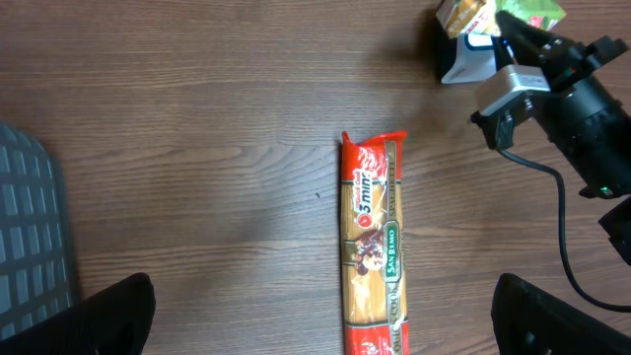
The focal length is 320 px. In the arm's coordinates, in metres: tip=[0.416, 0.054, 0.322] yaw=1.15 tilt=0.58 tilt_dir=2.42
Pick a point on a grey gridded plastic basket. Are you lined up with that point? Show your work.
Grey gridded plastic basket: pixel (37, 279)
Where the gripper would land: (266, 228)
Offset right in the picture ≈ -0.206 m
Offset up in the picture ≈ -0.040 m
Picture right, in the arm's axes = (cos(yaw), sin(yaw)) = (cos(1.15), sin(1.15)) = (0.408, 0.913)
Picture up, in the arm's axes = (-sin(yaw), cos(yaw)) = (-0.913, 0.408)
Move = offset right × picture right + offset up × picture up = -0.206 × (0.408, 0.913) + (-0.040) × (-0.913, 0.408) = (-0.048, -0.204) m
New position = tip + move = (0.416, 0.054) + (-0.048, -0.204) = (0.368, -0.150) m
Distance to move = √((-0.048)² + (-0.204)²) = 0.210 m
Lined up (within 0.02 m)? 0.210 ≥ 0.02, so no
